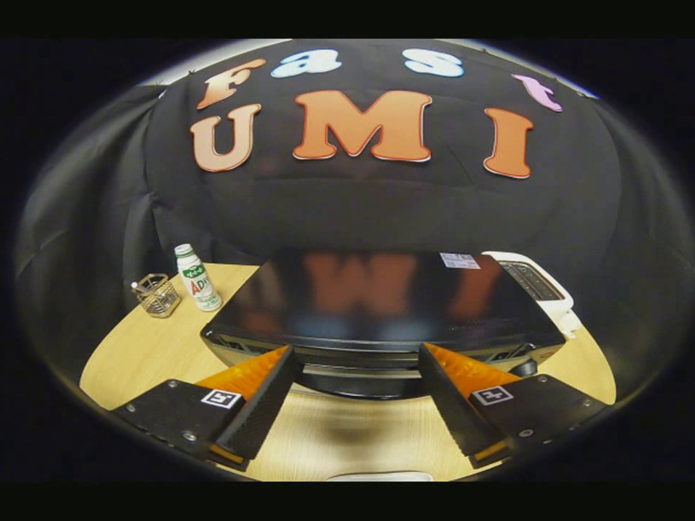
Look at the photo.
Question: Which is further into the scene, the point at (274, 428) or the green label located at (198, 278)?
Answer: the green label located at (198, 278)

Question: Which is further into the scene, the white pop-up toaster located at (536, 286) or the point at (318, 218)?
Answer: the point at (318, 218)

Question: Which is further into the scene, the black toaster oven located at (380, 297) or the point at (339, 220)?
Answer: the point at (339, 220)

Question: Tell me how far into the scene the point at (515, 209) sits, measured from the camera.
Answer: 58.9 cm

